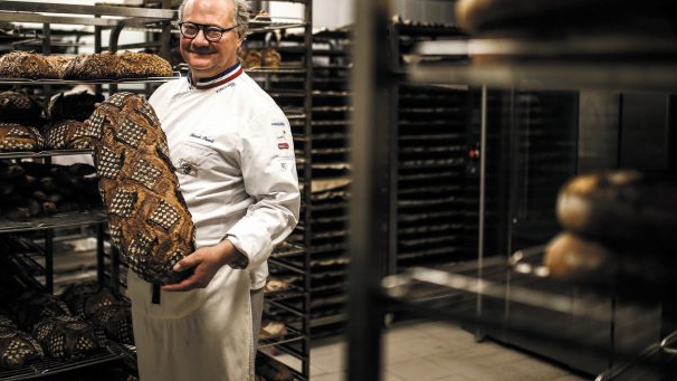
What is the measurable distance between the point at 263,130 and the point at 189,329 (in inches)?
25.2

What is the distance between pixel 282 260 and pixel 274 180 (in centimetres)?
168

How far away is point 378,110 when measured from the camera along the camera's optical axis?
1.06 meters

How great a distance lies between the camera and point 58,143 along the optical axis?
2722mm

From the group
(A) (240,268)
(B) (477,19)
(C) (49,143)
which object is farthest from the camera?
(C) (49,143)

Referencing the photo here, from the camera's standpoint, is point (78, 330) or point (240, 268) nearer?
point (240, 268)

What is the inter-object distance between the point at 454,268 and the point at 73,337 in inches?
74.0

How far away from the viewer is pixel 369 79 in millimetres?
1036

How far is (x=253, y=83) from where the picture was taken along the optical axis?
2.54m

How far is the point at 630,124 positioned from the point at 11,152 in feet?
9.13

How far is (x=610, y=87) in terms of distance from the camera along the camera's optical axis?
0.84 m

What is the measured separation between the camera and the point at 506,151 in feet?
15.0

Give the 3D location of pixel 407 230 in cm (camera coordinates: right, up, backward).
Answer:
(43, -26, -501)

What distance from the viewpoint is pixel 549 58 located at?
2.96 feet

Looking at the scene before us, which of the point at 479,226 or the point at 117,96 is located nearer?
the point at 117,96

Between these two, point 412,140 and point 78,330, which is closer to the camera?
point 78,330

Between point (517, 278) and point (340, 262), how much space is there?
2965 millimetres

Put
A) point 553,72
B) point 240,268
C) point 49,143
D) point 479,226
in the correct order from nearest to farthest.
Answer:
1. point 553,72
2. point 240,268
3. point 49,143
4. point 479,226

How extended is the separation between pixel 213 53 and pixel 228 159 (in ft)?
1.10

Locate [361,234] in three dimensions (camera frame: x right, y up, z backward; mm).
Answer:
(31, -60, -1077)

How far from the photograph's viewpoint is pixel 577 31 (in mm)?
934

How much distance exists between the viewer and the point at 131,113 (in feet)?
7.35

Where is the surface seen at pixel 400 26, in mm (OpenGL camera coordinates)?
(369, 979, -4716)
